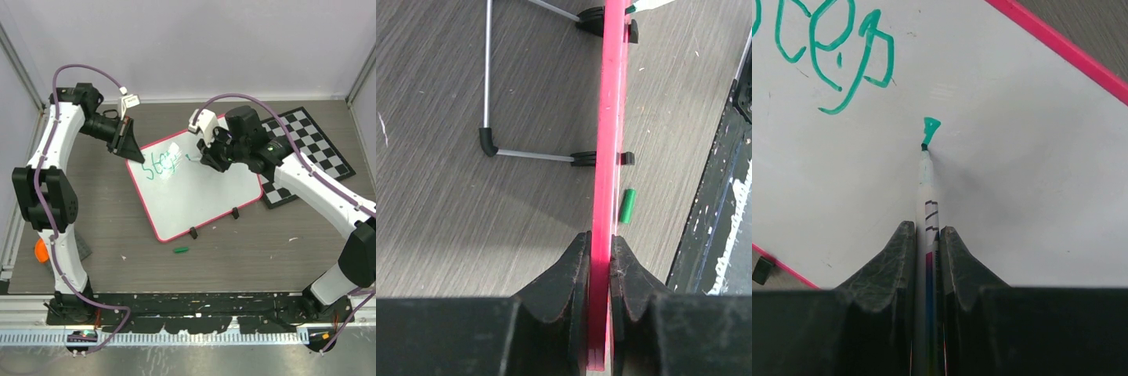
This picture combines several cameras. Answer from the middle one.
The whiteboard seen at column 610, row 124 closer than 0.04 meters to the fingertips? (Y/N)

N

